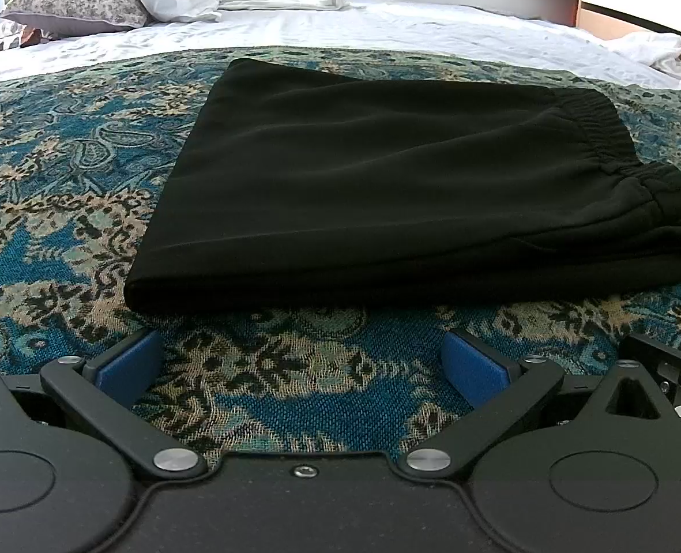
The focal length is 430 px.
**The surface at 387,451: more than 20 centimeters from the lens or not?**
Nope

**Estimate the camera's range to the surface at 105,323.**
15.0 centimeters

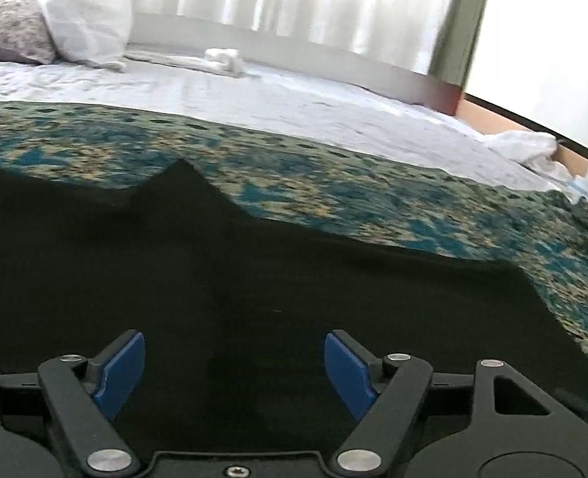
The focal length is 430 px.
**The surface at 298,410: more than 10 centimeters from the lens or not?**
Yep

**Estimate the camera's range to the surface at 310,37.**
164.3 centimeters

